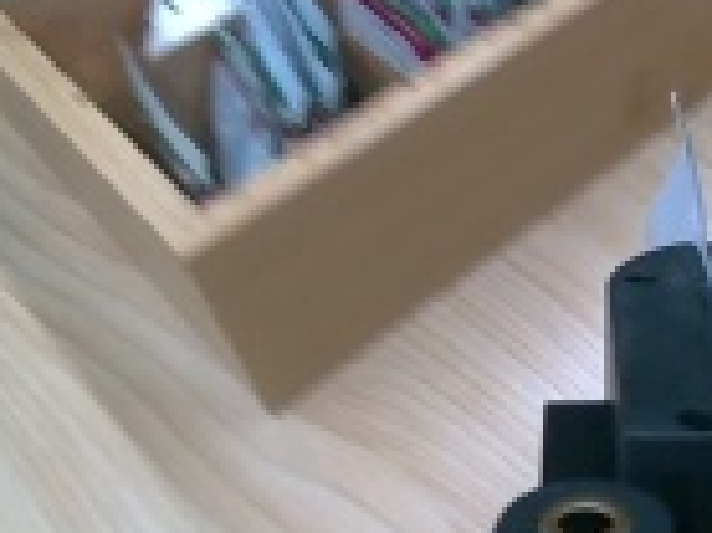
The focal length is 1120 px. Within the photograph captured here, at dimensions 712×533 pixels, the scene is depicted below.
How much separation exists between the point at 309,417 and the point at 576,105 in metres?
0.13

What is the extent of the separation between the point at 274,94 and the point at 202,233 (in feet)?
0.15

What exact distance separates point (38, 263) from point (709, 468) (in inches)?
14.51

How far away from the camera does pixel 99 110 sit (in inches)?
13.97

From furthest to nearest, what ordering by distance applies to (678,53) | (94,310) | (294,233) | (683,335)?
(94,310) > (678,53) > (294,233) > (683,335)

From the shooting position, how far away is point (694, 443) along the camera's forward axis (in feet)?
0.25

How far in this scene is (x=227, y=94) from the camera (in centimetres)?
35.7

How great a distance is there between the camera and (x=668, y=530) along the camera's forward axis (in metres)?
0.07

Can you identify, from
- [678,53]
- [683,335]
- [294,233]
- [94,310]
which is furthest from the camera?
[94,310]

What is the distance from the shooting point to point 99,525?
34.3cm

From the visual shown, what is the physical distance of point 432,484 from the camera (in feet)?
1.06

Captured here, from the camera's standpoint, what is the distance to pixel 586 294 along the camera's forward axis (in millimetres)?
352

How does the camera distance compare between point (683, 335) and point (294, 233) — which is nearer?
point (683, 335)

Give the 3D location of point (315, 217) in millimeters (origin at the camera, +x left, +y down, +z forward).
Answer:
(10, -13, 317)

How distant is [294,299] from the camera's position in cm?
32.9

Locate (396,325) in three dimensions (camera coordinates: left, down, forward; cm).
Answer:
(-1.4, 1.9, 36.2)

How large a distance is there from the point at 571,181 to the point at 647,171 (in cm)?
3.0

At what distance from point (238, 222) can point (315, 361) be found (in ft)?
0.21

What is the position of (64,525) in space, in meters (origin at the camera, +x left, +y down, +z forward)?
(0.081, 0.074, 0.346)

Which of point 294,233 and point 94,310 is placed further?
point 94,310

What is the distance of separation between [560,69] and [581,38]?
0.45 inches

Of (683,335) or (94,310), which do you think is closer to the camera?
(683,335)

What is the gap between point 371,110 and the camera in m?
0.32
